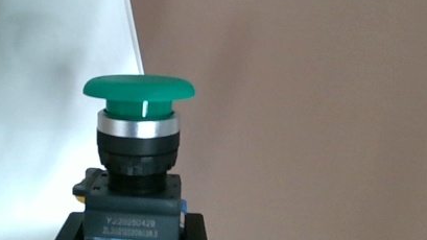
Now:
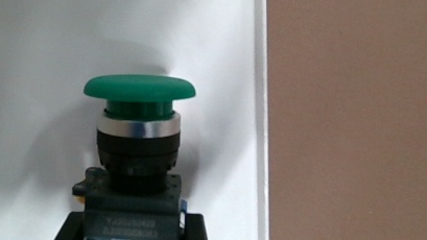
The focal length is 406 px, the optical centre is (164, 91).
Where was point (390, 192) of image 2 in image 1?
[255, 115]
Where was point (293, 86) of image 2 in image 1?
[176, 52]
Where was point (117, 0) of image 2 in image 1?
[47, 5]
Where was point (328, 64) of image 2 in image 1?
[196, 35]
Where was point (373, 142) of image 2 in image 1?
[236, 83]
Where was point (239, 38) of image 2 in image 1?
[119, 17]
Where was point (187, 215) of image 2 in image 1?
on the gripper
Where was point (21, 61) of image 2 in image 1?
out of view
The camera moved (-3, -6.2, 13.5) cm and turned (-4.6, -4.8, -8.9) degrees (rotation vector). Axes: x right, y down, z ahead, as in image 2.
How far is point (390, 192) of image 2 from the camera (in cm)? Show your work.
Match in image 1: (255, 115)
Lens distortion: small
Corrected for the turn = (255, 115) rotated by (4.6, 4.8, 8.9) degrees = (289, 99)
Parallax in x = 289 - 390 = -101 px
Pixels from centre = 289 - 164 = 125 px
Depth = (focal length · move right - pixels from centre · move ahead) / parallax = (406 · (-3) - 125 · 13.5) / (-101) = (-1218 - 1687.5) / (-101) = -2905.5 / (-101) = 28.8 cm
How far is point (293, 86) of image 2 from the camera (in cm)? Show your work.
Match in image 1: (176, 52)
Lens distortion: small
Corrected for the turn = (176, 52) rotated by (4.6, 4.8, 8.9) degrees = (219, 24)
Parallax in x = 219 - 293 = -74 px
Pixels from centre = 219 - 164 = 55 px
Depth = (focal length · move right - pixels from centre · move ahead) / parallax = (406 · (-3) - 55 · 13.5) / (-74) = (-1218 - 742.5) / (-74) = -1960.5 / (-74) = 26.5 cm
